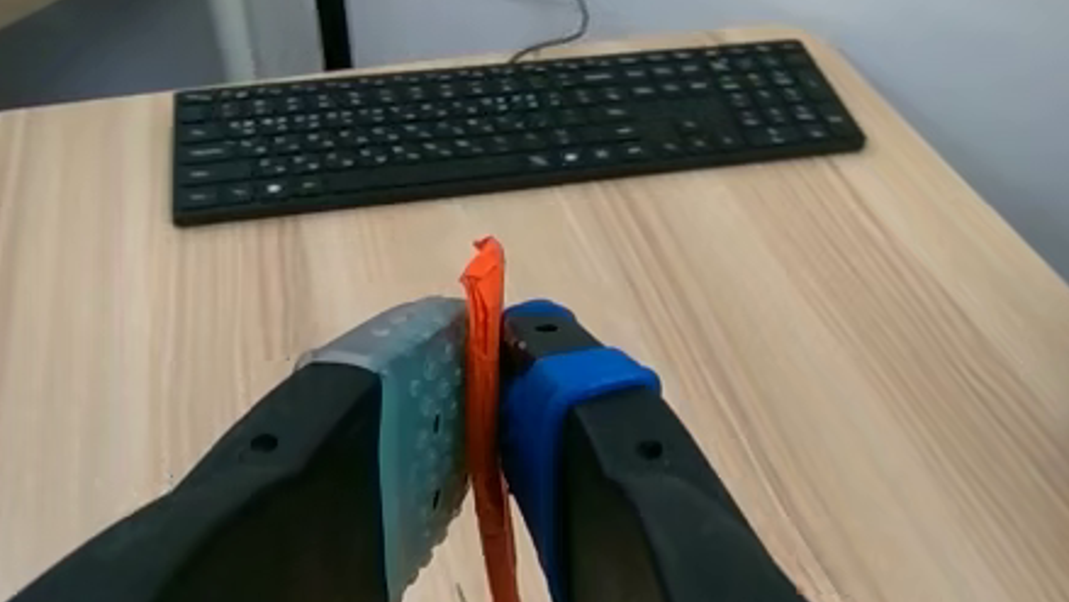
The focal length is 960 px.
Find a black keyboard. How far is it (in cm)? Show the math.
Pixel: (315, 145)
Edges: (173, 159), (838, 98)
Size in pixels = √((838 − 173)² + (159 − 98)²) = 668 px
Physical size ≈ 41.2 cm
Depth = focal length × physical size / size in pixels = 960 × 41.2 / 668 = 59.2 cm
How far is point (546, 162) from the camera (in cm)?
56.1
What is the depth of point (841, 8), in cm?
69.6
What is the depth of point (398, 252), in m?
0.514
